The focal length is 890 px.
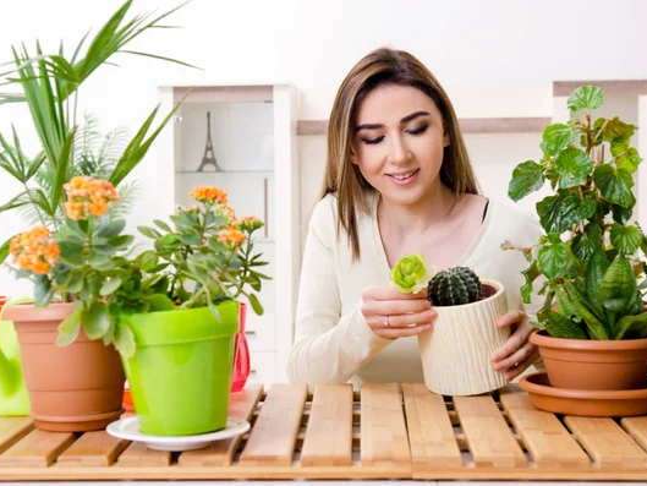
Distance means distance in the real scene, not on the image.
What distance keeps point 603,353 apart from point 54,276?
79cm

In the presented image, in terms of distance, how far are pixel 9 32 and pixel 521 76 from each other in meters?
2.62

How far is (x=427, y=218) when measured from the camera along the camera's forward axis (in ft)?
7.59

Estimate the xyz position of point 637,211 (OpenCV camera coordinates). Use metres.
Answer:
(1.41, -0.14, 3.99)

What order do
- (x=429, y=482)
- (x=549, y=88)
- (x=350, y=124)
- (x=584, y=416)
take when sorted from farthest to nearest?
1. (x=549, y=88)
2. (x=350, y=124)
3. (x=584, y=416)
4. (x=429, y=482)

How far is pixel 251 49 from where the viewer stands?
4.47 m

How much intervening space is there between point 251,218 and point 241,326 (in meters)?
0.33

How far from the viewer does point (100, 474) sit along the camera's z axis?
111cm

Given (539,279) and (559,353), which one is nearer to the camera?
(559,353)

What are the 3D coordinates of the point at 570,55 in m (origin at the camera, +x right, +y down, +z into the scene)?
(1.20, -0.91, 4.30)

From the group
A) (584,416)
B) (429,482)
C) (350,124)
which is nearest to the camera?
(429,482)

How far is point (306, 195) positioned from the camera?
4371mm

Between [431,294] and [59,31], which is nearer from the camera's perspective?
[431,294]

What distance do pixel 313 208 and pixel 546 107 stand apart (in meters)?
2.06

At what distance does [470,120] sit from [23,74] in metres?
2.93

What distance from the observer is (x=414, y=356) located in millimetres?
2203

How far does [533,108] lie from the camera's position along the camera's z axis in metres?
4.21

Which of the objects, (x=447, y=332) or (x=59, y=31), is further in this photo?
(x=59, y=31)

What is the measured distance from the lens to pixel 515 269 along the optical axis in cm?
222

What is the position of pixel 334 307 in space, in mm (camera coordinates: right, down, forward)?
(29, 169, 2313)

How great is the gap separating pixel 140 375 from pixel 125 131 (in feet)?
11.5

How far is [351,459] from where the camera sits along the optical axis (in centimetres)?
112

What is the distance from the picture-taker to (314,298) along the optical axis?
227 cm
